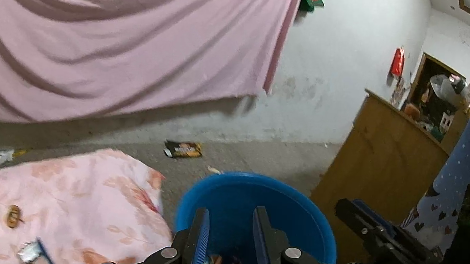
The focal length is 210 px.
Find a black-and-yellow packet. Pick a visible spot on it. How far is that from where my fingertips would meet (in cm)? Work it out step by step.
Where the fingertips would meet: at (228, 215), depth ≈ 13.1 cm
Black-and-yellow packet: at (184, 149), depth ≈ 120.3 cm
Ahead = object depth − fingertip depth = 120.3 − 13.1 = 107.2 cm
Right of the fingertips ≈ -25.8 cm
Down from the fingertips ≈ -10.1 cm
Total distance = √(ahead² + right² + down²) = √(107.2² + (-25.8)² + (-10.1)²) = 110.7 cm
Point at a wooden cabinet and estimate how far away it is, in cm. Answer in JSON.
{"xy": [383, 163], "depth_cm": 57.0}
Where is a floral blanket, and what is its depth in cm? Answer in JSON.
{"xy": [75, 190], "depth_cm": 21.0}
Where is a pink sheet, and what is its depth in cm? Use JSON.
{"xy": [119, 34], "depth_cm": 67.8}
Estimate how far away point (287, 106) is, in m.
1.456
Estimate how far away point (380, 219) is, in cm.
15.6
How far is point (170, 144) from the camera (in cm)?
120.5
